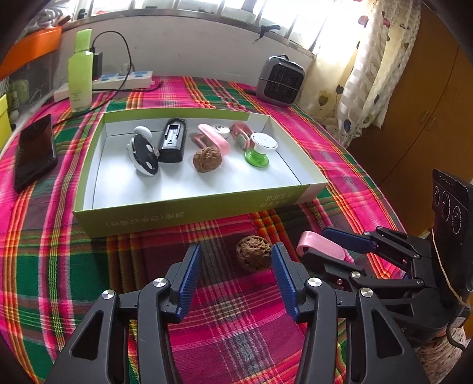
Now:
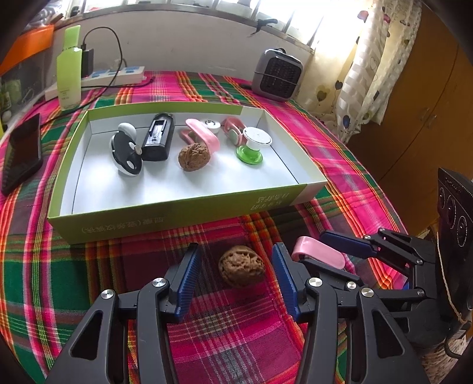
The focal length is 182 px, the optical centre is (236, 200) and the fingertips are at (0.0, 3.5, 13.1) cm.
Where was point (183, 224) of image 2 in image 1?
[199, 220]
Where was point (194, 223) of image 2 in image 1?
[209, 218]
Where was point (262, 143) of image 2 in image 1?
[269, 148]
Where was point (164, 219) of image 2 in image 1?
[183, 215]
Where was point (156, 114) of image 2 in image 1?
[169, 119]
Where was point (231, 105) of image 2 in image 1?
[238, 112]
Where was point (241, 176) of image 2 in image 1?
[250, 177]
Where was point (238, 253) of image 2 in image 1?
[254, 238]
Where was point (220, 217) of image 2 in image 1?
[232, 214]
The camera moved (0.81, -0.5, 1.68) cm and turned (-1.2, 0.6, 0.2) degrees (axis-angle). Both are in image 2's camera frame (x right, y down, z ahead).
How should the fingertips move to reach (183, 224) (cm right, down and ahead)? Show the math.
Match in image 1: (199, 220)
Lens distortion: too large to triangulate
Depth by eye ≈ 13.0 cm
Right of the camera = (x - centre x) · depth / focal length = (183 - 236) · 13.0 / 182 = -3.8 cm
Down from the camera = (y - centre y) · depth / focal length = (224 - 200) · 13.0 / 182 = 1.7 cm
Offset = (right, down, depth) - fingertips = (-3.8, 1.7, 13.0) - (0.0, 3.5, 13.1) = (-3.8, -1.8, -0.1) cm
Between the fingers? maybe
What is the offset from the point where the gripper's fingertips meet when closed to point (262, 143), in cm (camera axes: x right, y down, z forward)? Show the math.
Match in image 1: (269, 148)
Lens distortion: small
Corrected for the turn = (269, 148) rotated by (1.2, -0.6, -0.2) degrees = (267, 144)
Disparity in x = 267 - 262 = 5 px, too small to triangulate
Depth by eye ≈ 18.4 cm
Right of the camera ≈ 2.8 cm
Down from the camera ≈ -6.0 cm
Offset = (right, down, depth) - fingertips = (2.8, -6.0, 18.4) - (0.0, 3.5, 13.1) = (2.8, -9.5, 5.3) cm
Between the fingers? no
